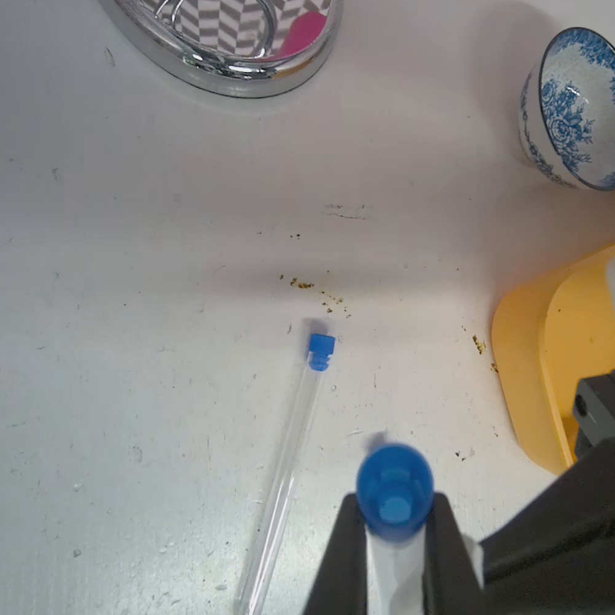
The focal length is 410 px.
Operator: What horizontal direction, left or right, takes the blue cap near (394, 481) to the blue flowered bowl near (586, 146) in this picture?
Robot: right
Operator: Destination is the blue cap near (394, 481). Moving the blue flowered bowl near (586, 146) there: closer to the camera or farther from the camera?
Robot: closer
Operator: As seen in the frame, should the blue flowered bowl near (586, 146) be carried up or down to reach the blue cap near (394, 481)?
Robot: down
Operator: Quick check: is the blue cap near (394, 481) narrow enough for fingers that open to 3 cm? Write 1 for yes and 0 for no.
Robot: 1
